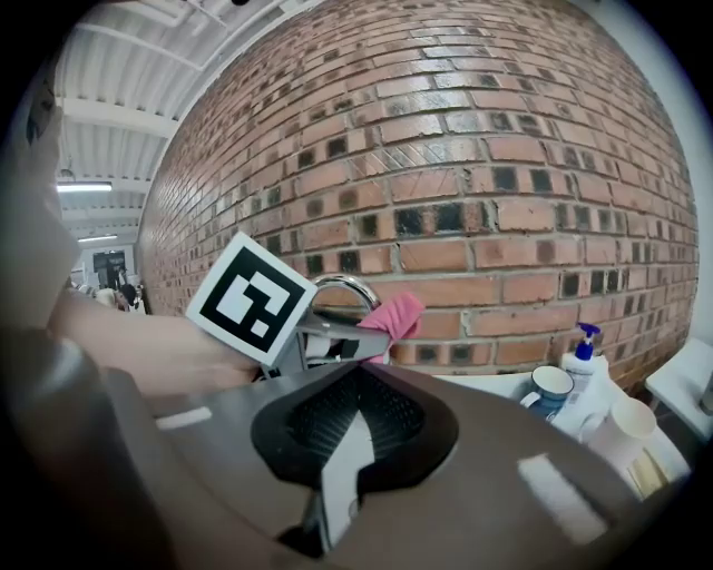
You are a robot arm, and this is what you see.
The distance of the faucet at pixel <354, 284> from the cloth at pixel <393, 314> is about 6.8 cm.
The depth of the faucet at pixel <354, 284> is 23.2 cm.
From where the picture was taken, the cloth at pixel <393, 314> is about 20.0 cm away.
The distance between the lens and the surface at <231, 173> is 41.6 cm.
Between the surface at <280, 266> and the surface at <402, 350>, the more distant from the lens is the surface at <402, 350>.
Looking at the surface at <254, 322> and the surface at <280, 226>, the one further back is the surface at <280, 226>.
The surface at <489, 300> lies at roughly 24.2 cm from the camera.
